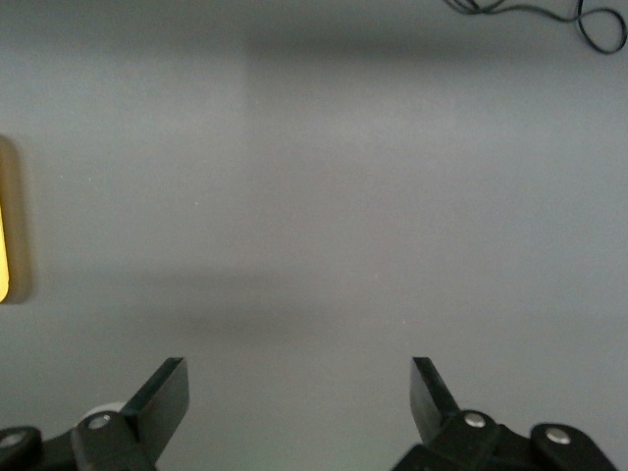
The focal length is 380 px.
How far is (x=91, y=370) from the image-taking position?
62.9 centimetres

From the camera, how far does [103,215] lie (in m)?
0.58

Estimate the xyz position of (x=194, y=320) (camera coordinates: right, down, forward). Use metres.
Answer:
(-0.195, 0.134, 0.607)

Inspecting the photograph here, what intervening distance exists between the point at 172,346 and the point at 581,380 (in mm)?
667

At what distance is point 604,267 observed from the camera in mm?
572

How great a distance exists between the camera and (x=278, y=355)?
2.017 ft

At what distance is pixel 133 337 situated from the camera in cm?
61.6

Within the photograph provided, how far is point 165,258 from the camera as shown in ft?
1.93

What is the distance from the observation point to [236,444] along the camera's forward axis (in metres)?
0.65

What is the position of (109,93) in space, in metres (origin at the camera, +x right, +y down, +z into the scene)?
(-0.299, -0.207, 0.544)

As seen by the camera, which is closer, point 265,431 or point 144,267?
point 144,267

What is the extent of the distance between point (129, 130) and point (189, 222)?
15.8 centimetres

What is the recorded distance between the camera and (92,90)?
1.784 ft

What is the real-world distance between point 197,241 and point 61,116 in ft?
0.88

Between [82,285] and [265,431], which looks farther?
[265,431]

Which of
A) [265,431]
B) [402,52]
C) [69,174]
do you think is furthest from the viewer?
[265,431]

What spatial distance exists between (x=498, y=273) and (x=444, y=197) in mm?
146

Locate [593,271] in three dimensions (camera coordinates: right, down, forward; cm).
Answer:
(42.2, 5.2, 57.4)

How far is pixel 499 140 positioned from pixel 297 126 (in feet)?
0.95

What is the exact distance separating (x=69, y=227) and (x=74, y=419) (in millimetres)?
338

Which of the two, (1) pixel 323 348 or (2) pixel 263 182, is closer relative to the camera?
(2) pixel 263 182

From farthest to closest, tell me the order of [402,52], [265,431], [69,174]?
[265,431], [69,174], [402,52]

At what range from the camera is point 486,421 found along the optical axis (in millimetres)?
103
